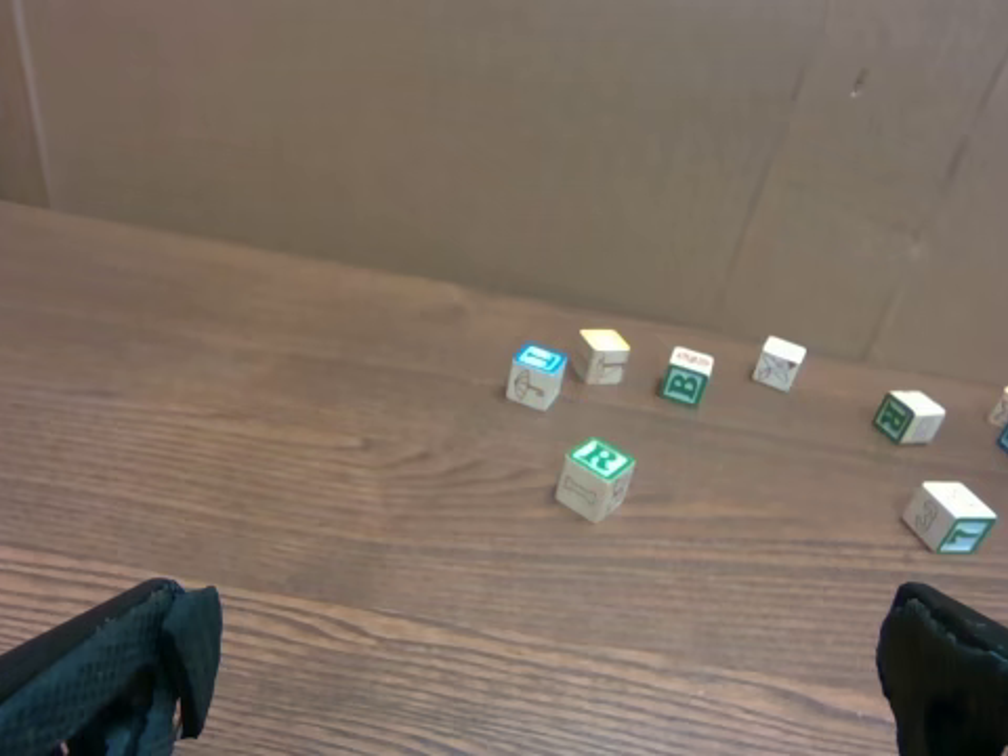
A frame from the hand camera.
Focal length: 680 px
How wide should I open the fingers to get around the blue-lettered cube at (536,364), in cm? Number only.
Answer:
3.5
